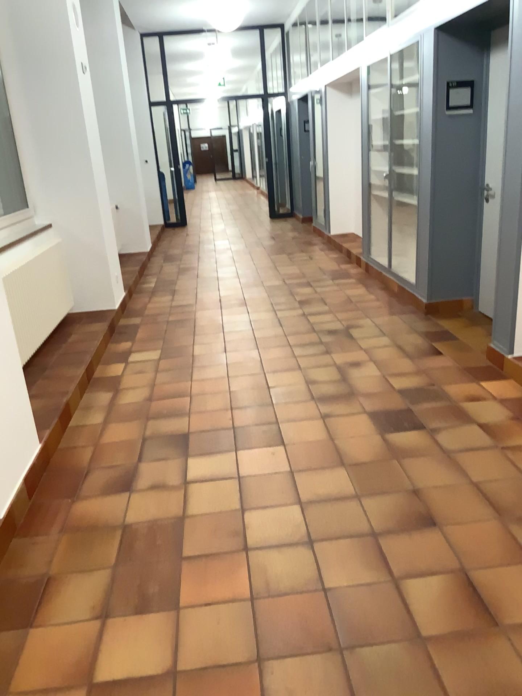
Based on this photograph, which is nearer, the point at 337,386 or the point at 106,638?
the point at 106,638

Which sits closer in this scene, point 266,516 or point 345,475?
point 266,516

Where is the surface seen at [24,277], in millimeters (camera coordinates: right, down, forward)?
(-1577, -422, 3885)

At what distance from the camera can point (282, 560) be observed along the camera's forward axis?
84.4 inches

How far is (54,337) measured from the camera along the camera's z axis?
447 centimetres

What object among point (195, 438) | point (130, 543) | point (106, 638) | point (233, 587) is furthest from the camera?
point (195, 438)

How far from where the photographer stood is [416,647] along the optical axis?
68.1 inches

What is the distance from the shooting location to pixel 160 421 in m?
3.33

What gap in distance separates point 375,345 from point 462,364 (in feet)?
2.20

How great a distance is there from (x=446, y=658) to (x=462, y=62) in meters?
4.11

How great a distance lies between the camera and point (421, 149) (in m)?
4.64

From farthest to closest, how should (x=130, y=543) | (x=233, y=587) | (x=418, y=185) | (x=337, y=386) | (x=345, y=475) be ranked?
(x=418, y=185) > (x=337, y=386) > (x=345, y=475) > (x=130, y=543) > (x=233, y=587)

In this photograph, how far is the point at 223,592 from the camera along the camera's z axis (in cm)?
201

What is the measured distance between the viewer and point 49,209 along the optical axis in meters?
4.81

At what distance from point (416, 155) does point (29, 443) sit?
12.4ft

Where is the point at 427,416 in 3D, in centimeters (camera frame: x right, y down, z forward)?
(90, 41, 314)

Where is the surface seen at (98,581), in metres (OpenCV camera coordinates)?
(-0.59, 0.88, 2.10)

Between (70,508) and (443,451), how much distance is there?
5.70 ft

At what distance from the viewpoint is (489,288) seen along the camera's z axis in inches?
177

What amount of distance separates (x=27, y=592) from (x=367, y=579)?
121cm

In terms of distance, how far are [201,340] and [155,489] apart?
2.13 m

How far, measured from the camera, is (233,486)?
8.62 feet
